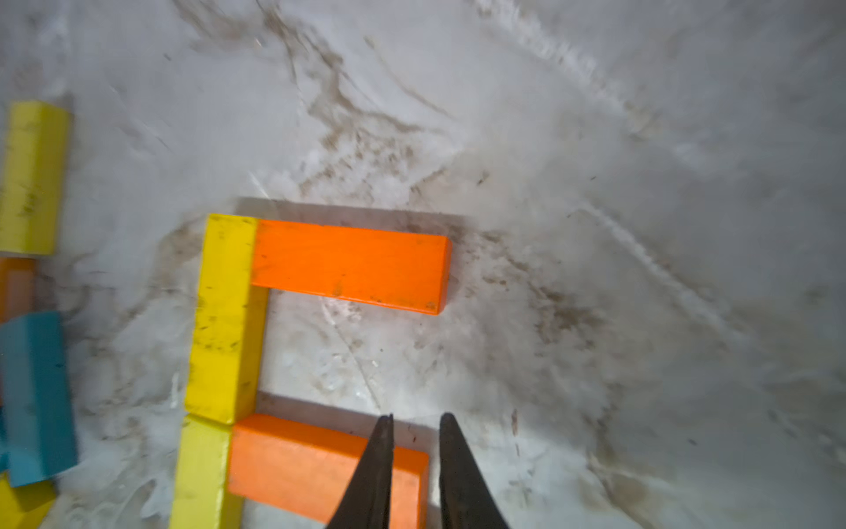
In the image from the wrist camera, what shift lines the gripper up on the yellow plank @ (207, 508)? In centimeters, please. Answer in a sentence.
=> The sideways and vertical offset from the gripper's axis to the yellow plank @ (207, 508) is 9.6cm left and 6.6cm down.
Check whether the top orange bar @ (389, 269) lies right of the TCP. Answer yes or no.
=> No
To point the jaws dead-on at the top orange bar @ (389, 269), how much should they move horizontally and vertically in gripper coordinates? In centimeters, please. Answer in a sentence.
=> The sideways and vertical offset from the gripper's axis to the top orange bar @ (389, 269) is 1.2cm left and 3.3cm up.
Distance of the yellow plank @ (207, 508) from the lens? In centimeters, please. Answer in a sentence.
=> The camera sees the yellow plank @ (207, 508) at a depth of 13.5cm.
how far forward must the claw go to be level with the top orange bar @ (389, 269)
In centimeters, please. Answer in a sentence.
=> The top orange bar @ (389, 269) lies ahead of the gripper tips, along the gripper axis, by 4.3cm.
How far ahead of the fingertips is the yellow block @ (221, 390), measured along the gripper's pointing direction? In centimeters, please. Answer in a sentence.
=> The yellow block @ (221, 390) lies ahead of the gripper tips, along the gripper axis, by 3.4cm.
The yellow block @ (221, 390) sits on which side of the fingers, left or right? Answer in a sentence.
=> The lateral correction needed for the yellow block @ (221, 390) is to the left.
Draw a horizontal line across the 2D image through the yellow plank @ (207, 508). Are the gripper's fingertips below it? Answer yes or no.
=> No.
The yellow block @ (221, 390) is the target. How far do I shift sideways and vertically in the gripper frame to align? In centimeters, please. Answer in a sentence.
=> The in-plane displacement from the gripper axis to the yellow block @ (221, 390) amounts to 9.1cm left and 2.2cm down.
